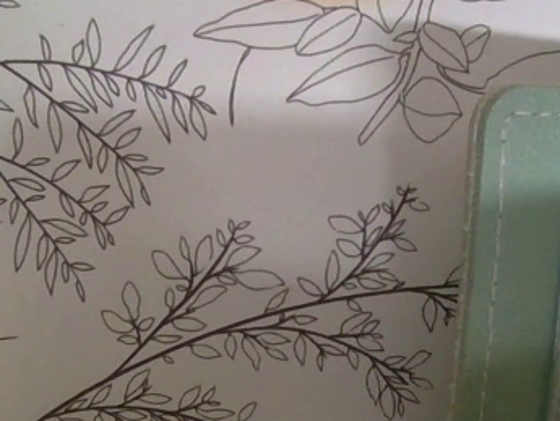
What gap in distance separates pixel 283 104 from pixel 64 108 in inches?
1.33

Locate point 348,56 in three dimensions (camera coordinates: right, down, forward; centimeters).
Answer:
(1.0, -2.4, 9.8)

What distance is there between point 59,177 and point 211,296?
30mm

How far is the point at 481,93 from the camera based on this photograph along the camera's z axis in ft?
0.318

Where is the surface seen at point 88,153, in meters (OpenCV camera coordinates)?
(-0.029, -0.009, 0.099)

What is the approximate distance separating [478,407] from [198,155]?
0.182 feet

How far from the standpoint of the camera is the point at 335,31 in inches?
3.85

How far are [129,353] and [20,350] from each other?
0.056ft

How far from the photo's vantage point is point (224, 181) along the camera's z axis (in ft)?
0.321

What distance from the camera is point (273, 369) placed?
0.097m

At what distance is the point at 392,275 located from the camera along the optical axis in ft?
0.317

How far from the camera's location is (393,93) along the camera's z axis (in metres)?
0.097

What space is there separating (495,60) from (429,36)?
1.1 cm

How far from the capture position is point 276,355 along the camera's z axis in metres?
0.097

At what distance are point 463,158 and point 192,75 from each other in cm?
4.3

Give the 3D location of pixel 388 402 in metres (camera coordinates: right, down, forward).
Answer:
(0.017, 0.030, 0.096)

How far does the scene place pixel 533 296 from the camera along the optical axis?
8.5cm

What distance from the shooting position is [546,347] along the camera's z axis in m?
0.086
